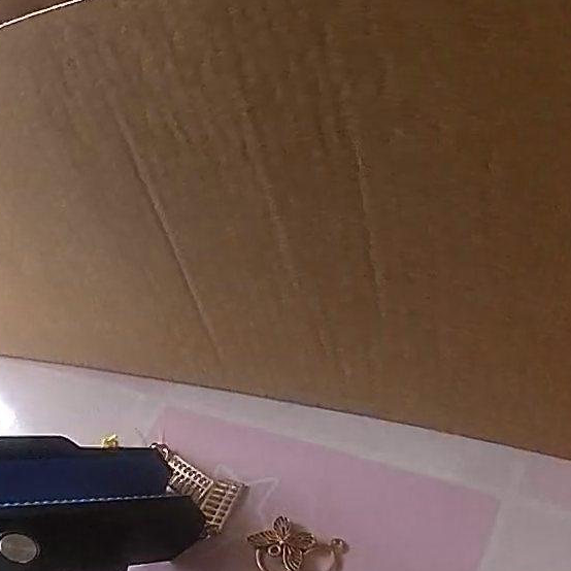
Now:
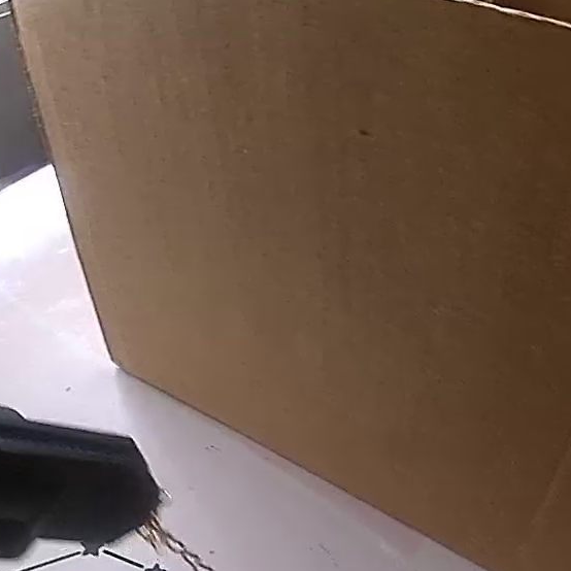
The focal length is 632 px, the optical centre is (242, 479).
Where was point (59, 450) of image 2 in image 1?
moved
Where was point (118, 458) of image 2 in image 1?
moved
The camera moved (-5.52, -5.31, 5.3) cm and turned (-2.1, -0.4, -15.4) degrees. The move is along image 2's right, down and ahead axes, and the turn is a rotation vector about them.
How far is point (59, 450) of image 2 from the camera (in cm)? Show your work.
Same point in image 1: it moved, so can't triangulate
Depth ≈ 10.4 cm
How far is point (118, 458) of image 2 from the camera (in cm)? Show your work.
Same point in image 1: it moved, so can't triangulate
Depth ≈ 11.0 cm
